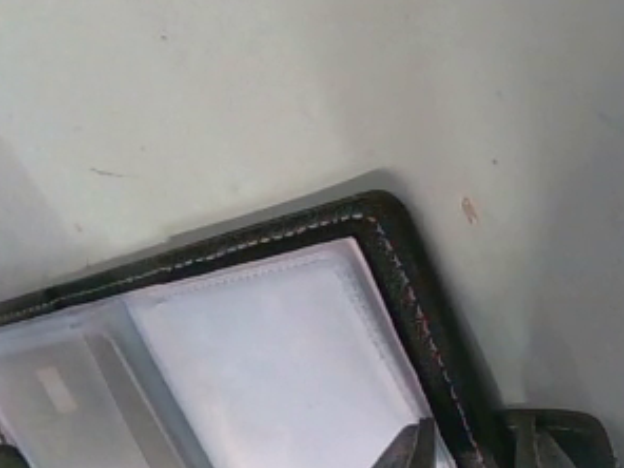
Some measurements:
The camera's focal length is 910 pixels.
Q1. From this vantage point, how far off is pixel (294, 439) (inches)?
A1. That's 6.8 inches.

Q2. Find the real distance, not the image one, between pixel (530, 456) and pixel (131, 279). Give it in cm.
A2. ~9.2 centimeters

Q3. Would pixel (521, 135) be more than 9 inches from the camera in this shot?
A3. No

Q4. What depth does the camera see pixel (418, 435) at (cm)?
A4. It's about 13.4 centimeters away.

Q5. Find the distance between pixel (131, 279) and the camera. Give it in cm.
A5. Estimated at 18.3 centimeters.

